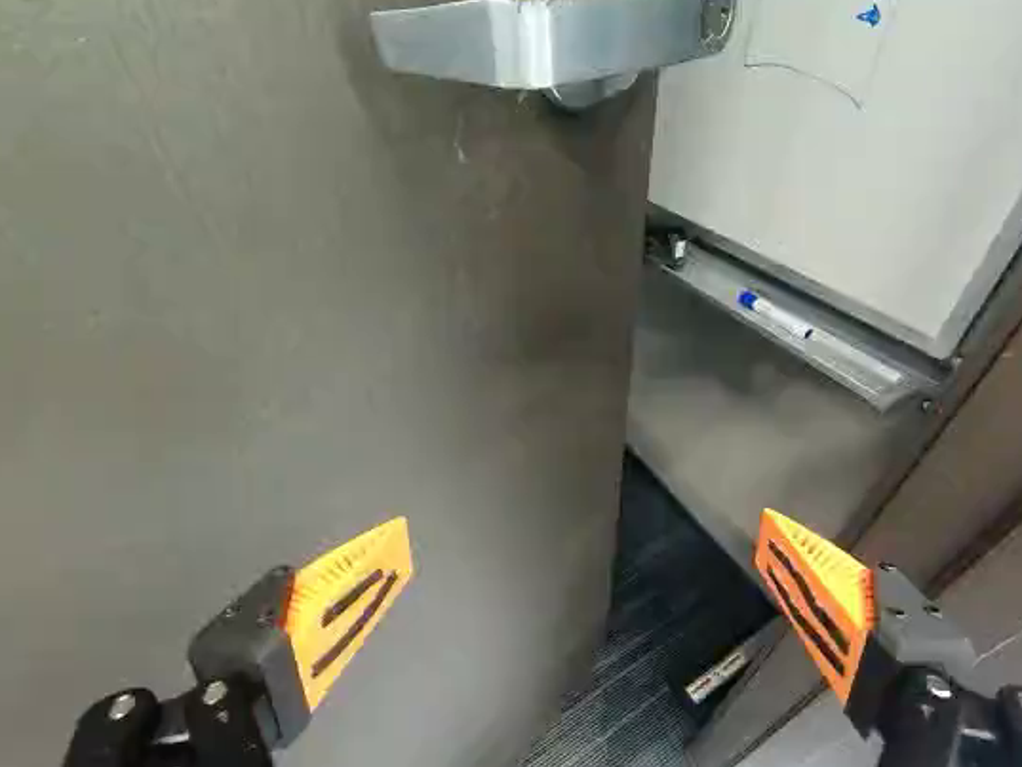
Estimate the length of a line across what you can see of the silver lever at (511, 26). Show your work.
Actual span ≈ 13.8 cm
Edges: (373, 26), (731, 26)
Span in the image = 731 − 373 = 358 px
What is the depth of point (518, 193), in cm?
24.0
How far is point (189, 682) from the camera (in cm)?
21.1
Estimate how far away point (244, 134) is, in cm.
14.1
